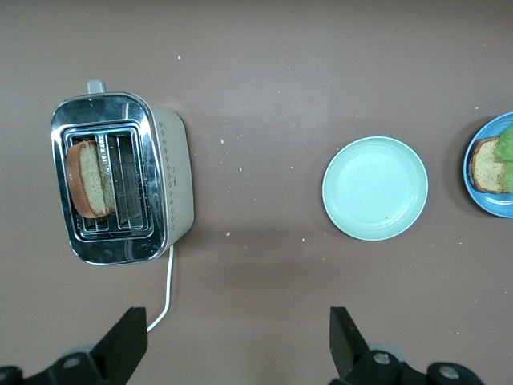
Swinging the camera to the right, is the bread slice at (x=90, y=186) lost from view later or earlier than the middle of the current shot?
earlier
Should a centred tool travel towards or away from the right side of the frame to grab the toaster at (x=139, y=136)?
away from
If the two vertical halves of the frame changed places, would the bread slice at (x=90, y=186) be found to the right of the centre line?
yes
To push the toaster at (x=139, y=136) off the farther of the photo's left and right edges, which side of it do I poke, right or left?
left
